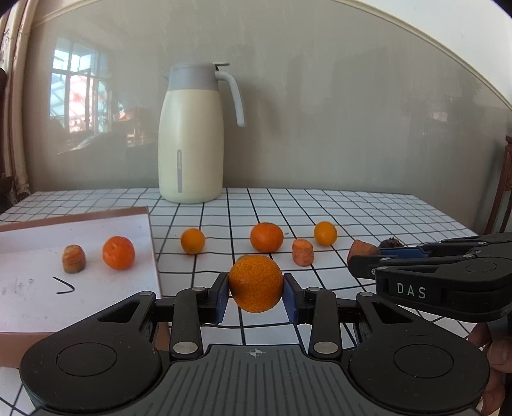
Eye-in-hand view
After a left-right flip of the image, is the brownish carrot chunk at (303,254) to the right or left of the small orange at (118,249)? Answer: left
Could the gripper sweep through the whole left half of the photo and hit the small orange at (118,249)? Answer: yes
